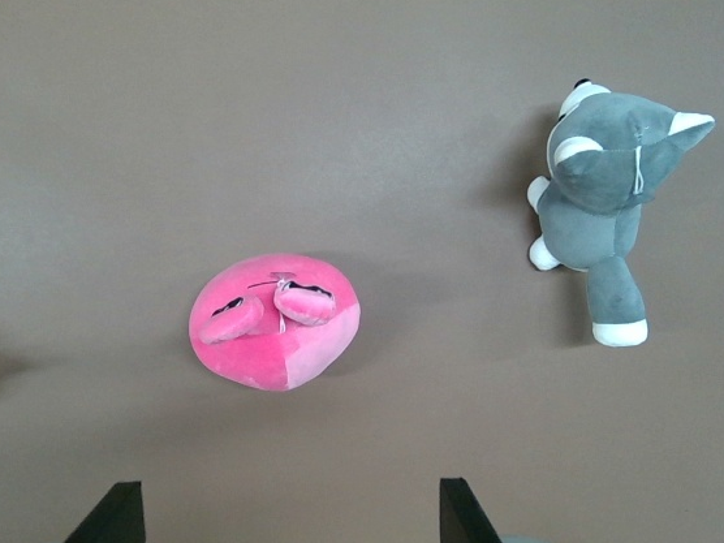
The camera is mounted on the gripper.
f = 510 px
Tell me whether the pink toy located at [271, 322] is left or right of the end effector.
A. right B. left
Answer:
B
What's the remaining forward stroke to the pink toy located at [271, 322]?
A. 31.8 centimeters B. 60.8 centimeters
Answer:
A
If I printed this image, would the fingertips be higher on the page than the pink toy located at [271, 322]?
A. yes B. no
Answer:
B
